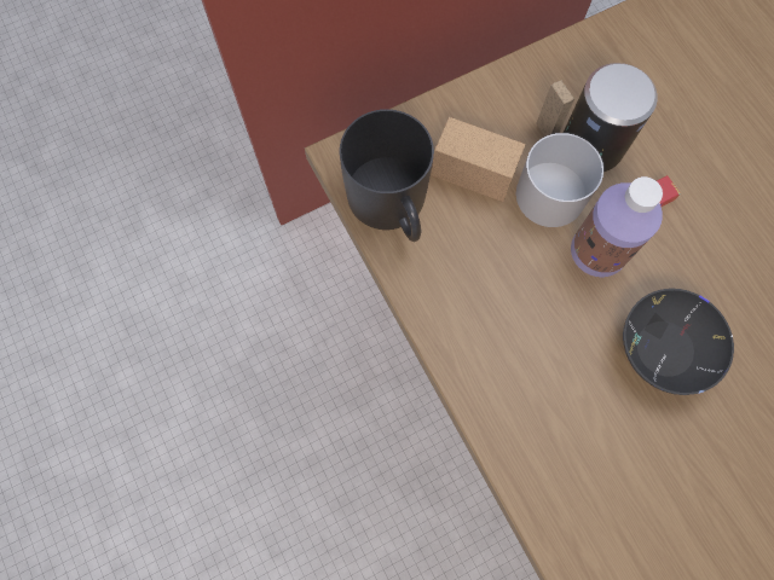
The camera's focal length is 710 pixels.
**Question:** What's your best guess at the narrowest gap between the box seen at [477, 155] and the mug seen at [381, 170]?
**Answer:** 1 cm

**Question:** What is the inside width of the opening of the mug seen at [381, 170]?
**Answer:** 9 cm

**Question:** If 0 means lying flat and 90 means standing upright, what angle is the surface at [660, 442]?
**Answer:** 0°

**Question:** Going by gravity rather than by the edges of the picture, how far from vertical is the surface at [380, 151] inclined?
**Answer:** 3°

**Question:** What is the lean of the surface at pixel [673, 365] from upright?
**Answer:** 90°

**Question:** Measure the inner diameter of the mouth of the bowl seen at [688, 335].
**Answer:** 11 cm

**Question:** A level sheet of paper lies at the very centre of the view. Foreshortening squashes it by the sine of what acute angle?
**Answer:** 72°

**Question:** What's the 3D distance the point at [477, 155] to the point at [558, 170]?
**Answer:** 11 cm

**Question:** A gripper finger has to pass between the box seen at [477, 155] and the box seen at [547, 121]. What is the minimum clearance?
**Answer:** 5 cm

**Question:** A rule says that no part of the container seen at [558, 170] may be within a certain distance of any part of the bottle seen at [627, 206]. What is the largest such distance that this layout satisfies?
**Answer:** 1 cm

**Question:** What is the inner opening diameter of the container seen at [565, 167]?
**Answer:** 8 cm

